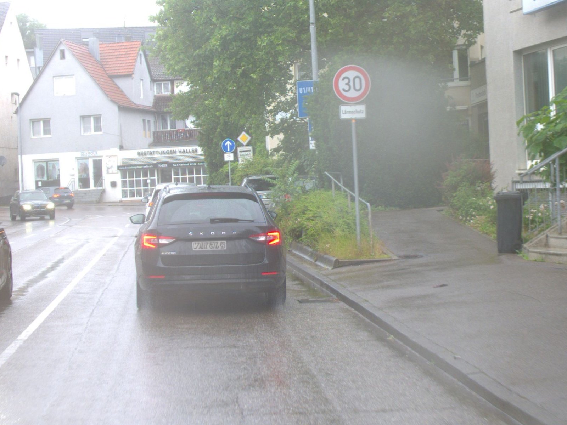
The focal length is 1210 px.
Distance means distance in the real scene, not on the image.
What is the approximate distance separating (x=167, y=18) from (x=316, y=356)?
29.8 metres

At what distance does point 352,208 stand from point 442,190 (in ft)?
16.6

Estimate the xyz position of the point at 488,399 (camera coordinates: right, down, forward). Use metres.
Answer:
(1.42, 1.29, 8.42)

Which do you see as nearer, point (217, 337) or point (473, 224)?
point (217, 337)

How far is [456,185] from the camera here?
23552mm

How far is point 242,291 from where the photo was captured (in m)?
13.2

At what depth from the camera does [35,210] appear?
6174 centimetres

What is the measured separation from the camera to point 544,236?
19159mm

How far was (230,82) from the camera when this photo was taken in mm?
34626

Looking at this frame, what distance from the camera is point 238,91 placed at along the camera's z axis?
3554 centimetres

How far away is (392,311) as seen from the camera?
13.3 metres

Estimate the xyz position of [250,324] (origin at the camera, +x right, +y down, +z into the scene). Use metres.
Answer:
(-0.37, 1.23, 13.38)

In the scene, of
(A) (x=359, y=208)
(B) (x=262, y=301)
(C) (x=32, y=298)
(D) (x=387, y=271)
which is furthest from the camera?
(A) (x=359, y=208)

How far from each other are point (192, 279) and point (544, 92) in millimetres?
13125

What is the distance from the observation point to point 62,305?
52.2 ft

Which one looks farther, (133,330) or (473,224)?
(473,224)

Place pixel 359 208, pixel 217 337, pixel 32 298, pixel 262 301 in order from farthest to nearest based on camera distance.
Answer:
pixel 359 208 > pixel 32 298 > pixel 262 301 > pixel 217 337

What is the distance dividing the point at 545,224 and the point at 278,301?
7.72 metres

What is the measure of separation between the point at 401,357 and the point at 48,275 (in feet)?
39.7

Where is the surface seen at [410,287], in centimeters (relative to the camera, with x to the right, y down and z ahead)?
(162, 95, 1551)

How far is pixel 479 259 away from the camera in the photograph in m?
18.4

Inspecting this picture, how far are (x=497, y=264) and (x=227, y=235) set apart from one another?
577cm

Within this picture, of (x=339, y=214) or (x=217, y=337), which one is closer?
(x=217, y=337)
